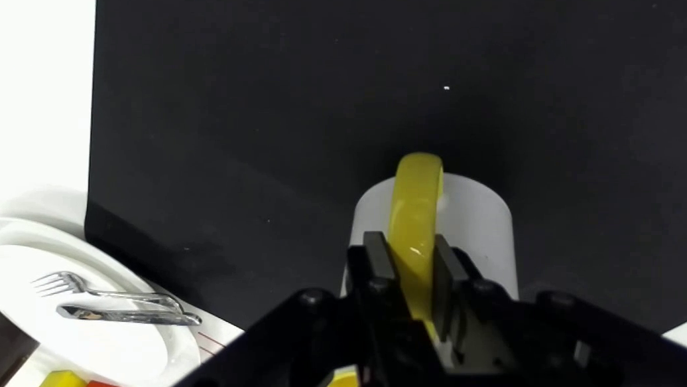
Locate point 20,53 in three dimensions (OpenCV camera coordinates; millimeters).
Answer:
(-192, -83, 283)

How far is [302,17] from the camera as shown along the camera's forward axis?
0.230m

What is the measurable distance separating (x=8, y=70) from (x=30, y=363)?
47.9 centimetres

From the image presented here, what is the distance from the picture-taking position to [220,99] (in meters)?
0.268

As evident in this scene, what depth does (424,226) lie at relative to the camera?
167mm

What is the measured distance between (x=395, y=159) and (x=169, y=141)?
140mm

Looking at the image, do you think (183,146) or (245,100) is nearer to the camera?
(245,100)

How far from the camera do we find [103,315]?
41.0 centimetres

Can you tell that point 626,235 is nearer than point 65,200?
Yes

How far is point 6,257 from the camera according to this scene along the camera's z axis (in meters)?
0.390

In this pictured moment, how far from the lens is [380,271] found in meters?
0.138

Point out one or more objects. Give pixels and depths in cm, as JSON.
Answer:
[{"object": "knife", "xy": [113, 315], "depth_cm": 40.3}]

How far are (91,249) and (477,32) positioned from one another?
302 mm

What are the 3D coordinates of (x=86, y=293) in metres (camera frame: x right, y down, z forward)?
(-0.219, 0.085, 0.402)

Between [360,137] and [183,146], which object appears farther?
[183,146]

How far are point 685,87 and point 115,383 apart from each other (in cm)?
62.2

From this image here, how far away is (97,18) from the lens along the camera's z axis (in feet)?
0.845

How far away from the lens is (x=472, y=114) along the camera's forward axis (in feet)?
0.779
